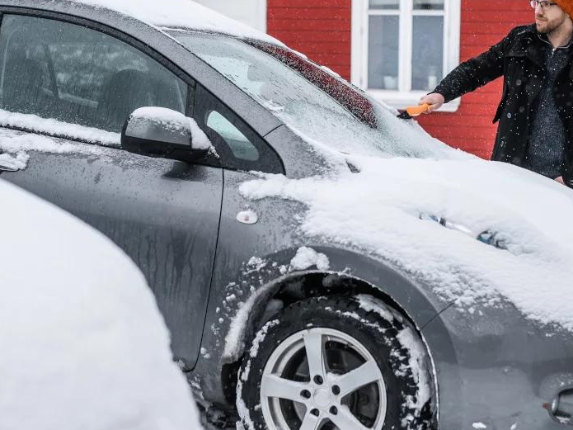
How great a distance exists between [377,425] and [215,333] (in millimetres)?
630

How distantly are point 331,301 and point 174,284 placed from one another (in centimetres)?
57

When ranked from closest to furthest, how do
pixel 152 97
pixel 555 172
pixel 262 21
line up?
1. pixel 152 97
2. pixel 555 172
3. pixel 262 21

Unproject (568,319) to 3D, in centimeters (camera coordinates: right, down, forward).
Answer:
(88, 33, 301)

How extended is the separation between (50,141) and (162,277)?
28.8 inches

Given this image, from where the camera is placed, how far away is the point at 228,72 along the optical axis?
12.1 feet

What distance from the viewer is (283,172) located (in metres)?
3.39

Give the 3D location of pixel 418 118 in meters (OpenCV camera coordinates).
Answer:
(1.63, -1.19, 12.03)

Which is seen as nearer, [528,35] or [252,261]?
[252,261]

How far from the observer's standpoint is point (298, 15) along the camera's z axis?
12.1m

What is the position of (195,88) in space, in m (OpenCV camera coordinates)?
(-0.33, -0.46, 3.56)

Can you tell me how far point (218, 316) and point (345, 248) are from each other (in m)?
0.51

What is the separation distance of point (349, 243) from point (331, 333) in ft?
0.99

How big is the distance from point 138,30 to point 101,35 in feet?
0.55

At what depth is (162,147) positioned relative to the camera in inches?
130

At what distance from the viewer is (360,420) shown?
3.24m

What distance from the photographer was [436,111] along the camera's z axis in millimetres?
11749

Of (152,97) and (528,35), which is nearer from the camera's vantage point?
(152,97)

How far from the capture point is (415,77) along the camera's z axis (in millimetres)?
11904

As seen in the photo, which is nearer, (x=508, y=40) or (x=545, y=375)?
(x=545, y=375)

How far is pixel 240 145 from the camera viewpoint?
3473 mm

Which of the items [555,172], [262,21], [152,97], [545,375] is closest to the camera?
[545,375]

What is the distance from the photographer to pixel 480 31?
1150cm
